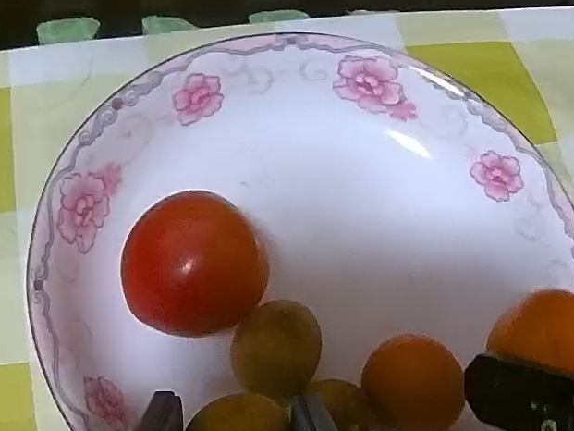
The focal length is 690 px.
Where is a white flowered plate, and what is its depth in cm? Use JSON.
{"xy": [401, 208], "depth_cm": 24.5}
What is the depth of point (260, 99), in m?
0.249
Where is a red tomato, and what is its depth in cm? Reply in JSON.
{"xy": [196, 271], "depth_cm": 18.9}
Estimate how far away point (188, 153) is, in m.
0.241
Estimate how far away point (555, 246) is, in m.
0.221
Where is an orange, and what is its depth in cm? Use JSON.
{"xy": [550, 329], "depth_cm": 16.3}
